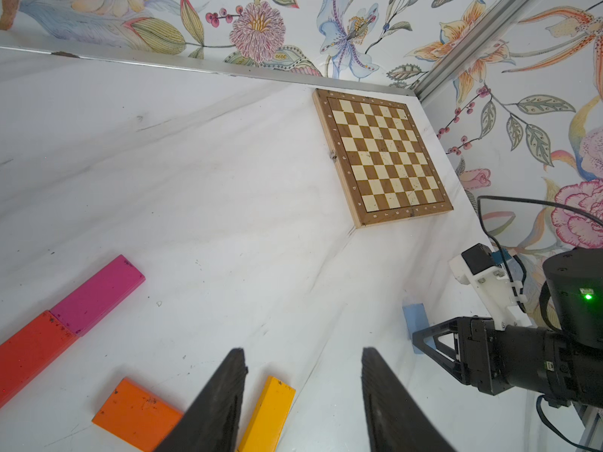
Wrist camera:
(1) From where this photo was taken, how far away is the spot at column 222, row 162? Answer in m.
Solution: 0.323 m or so.
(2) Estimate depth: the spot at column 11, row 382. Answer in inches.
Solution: I'd estimate 7.0 in.
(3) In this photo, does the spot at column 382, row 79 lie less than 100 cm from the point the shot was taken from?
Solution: yes
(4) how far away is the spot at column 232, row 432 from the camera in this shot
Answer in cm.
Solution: The depth is 8.3 cm.
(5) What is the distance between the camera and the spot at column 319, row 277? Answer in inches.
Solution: Estimated at 12.9 in.
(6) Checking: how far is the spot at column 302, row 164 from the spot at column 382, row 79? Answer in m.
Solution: I'd say 0.380 m.
